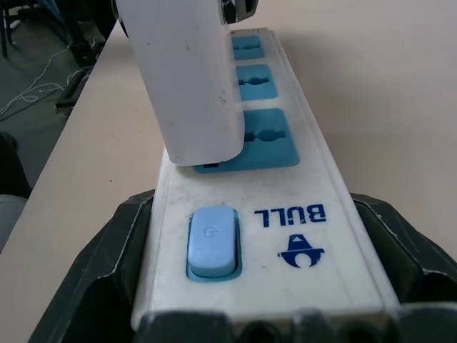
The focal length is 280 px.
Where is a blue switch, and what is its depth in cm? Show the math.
Location: (211, 241)
Edges: (213, 206), (213, 280)
Size in the image = 280 - 206 = 74 px
Actual size ~ 1.8 cm
Depth = focal length * actual size / size in the image = 280 * 1.8 / 74 = 6.8 cm
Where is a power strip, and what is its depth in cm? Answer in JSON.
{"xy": [272, 179], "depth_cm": 7.8}
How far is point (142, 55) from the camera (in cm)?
6.5
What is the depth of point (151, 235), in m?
0.07
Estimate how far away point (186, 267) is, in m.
0.07
